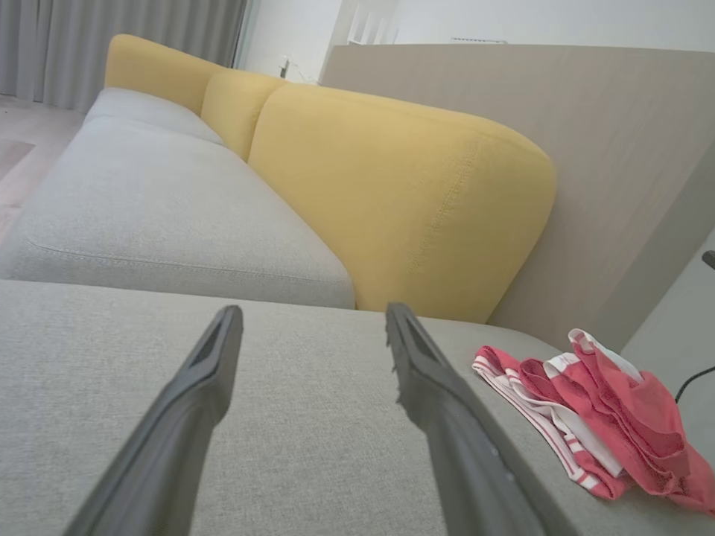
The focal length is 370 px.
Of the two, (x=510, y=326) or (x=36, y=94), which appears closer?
(x=510, y=326)

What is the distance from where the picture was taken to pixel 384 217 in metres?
0.73

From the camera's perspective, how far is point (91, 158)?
696 millimetres

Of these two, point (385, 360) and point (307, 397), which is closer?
point (307, 397)

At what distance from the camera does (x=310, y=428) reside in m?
0.25

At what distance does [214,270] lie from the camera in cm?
52.7

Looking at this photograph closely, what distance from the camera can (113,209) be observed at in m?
0.51

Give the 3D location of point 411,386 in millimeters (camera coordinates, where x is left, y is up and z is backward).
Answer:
(-12, -27, -82)

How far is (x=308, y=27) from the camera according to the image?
190.2 cm

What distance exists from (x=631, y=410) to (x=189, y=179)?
80.6 cm

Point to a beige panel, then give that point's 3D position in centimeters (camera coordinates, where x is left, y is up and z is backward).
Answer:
(579, 148), at (-44.2, 24.0, -78.9)

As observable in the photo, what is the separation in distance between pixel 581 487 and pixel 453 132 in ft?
1.79

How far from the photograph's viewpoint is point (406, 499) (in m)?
0.23

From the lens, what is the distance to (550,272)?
798mm

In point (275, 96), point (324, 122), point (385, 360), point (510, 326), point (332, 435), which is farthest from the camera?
point (275, 96)

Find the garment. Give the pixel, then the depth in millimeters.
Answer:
[610,416], 357 millimeters

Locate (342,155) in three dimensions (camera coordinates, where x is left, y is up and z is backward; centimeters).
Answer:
(3.6, 27.0, -88.6)

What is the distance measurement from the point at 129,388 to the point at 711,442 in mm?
1011

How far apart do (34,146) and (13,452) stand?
223.1cm
